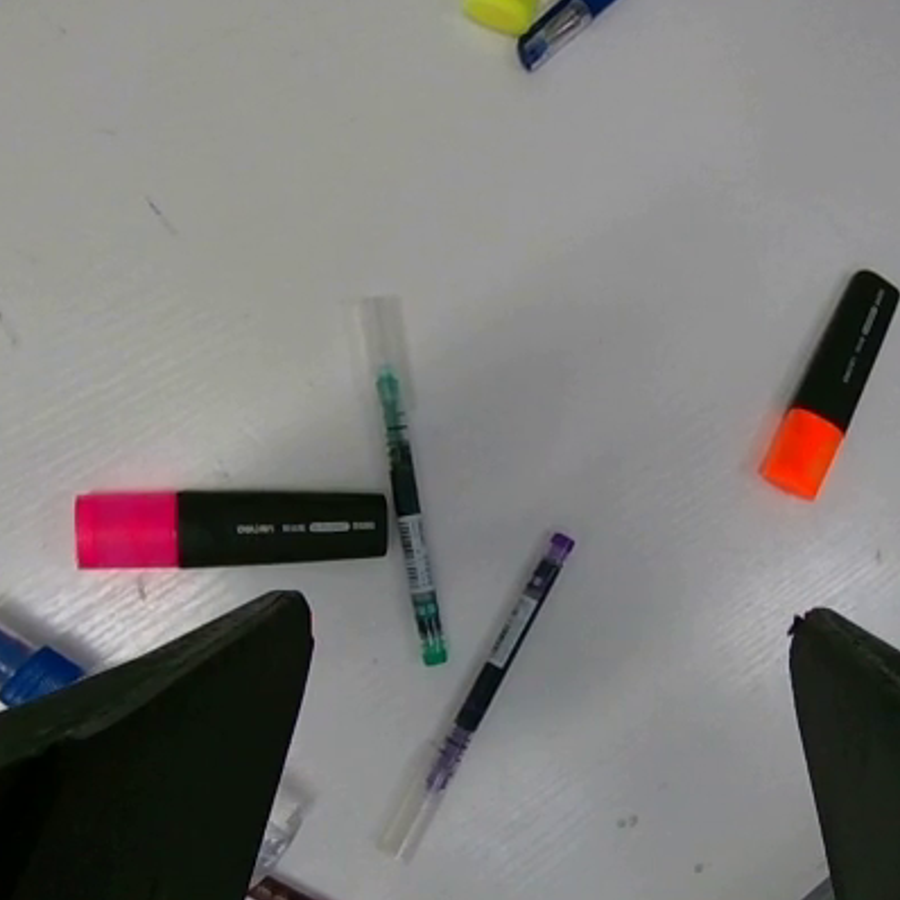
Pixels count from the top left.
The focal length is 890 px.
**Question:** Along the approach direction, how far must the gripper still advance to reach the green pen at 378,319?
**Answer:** 19cm

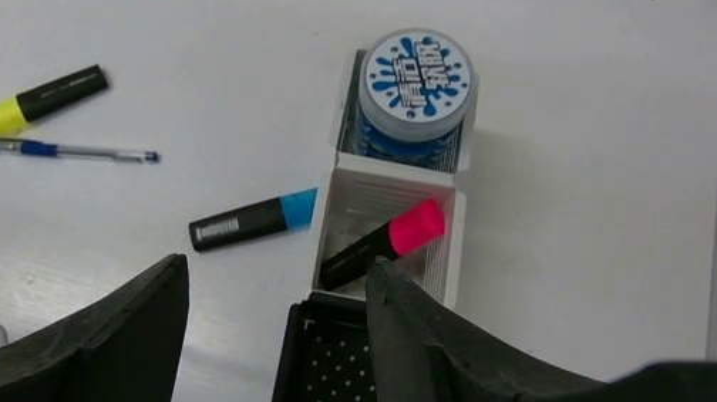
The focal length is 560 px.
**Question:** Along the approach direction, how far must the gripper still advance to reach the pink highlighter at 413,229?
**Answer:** 13cm

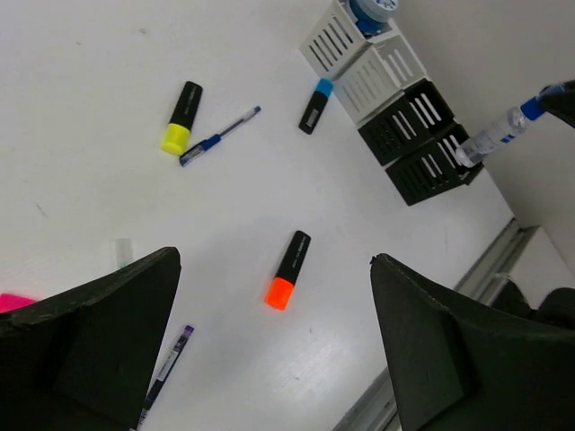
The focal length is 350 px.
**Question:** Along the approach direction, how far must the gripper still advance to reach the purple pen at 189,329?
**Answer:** 6cm

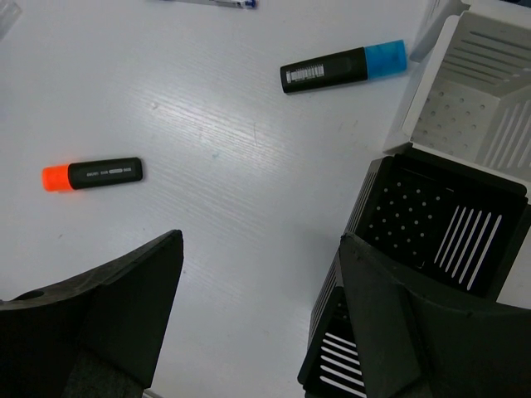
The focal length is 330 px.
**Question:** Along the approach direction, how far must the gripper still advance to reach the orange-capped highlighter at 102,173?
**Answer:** 14cm

